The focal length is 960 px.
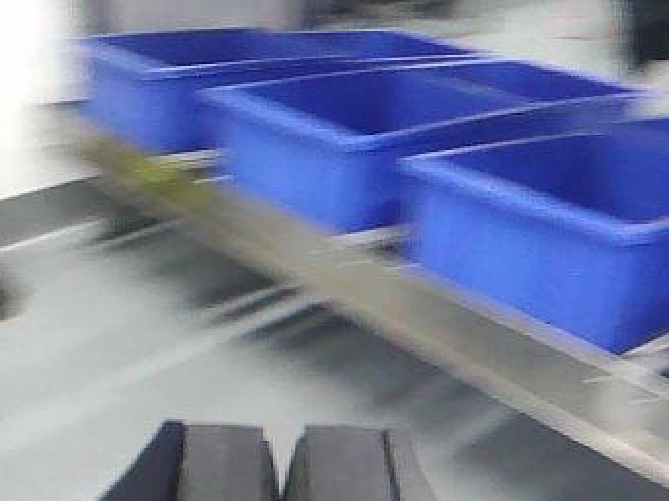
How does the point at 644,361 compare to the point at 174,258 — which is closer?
the point at 644,361

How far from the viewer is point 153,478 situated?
0.111m

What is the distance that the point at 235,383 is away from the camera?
172.3 centimetres

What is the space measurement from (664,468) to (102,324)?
3.676ft

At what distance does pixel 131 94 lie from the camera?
1.896 metres

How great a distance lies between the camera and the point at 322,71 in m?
1.985

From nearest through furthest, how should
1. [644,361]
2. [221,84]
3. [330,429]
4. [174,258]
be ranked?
1. [330,429]
2. [644,361]
3. [221,84]
4. [174,258]

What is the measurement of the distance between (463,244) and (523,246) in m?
0.102

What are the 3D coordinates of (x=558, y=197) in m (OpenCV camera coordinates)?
(0.354, -0.083, 1.569)

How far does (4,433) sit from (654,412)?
997 millimetres

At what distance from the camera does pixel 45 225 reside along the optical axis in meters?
2.211

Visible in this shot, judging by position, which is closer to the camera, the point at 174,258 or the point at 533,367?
the point at 533,367

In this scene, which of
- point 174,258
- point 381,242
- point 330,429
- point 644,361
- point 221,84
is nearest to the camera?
point 330,429

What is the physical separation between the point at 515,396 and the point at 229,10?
51.44 inches

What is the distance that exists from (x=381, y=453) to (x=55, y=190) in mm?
2187

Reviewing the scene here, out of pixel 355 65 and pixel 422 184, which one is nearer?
pixel 422 184

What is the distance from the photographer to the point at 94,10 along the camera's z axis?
2073 mm

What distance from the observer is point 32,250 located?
2159 mm

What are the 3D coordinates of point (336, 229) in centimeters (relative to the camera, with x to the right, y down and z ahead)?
(0.3, -3.4, 152.6)

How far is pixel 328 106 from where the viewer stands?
1.786m

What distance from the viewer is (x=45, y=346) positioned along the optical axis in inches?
70.90

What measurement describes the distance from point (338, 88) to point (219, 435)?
1.701 m

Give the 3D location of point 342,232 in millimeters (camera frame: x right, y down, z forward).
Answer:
(12, -27, 1516)
